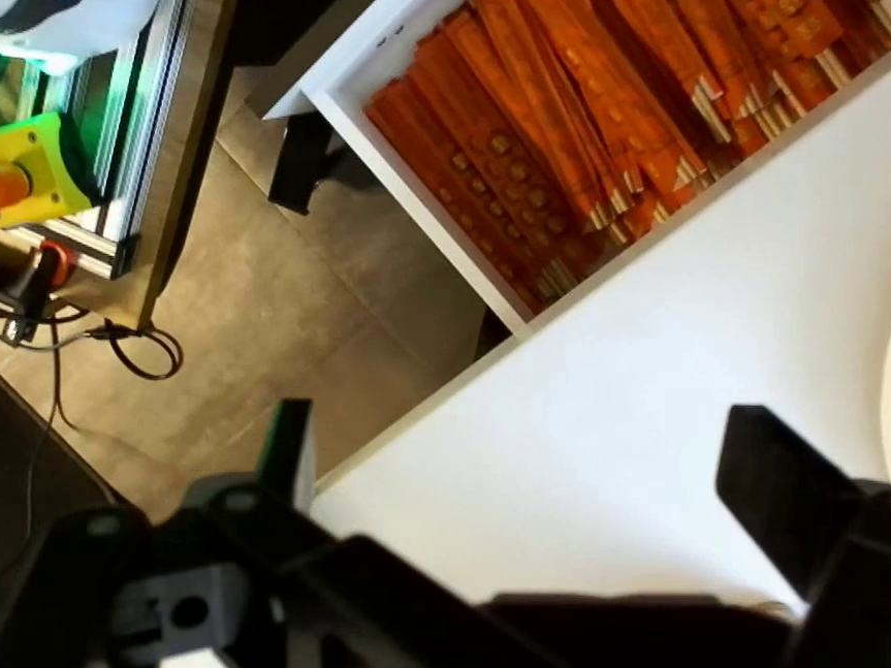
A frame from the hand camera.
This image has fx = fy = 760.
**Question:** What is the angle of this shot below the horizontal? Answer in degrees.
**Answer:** approximately 70°

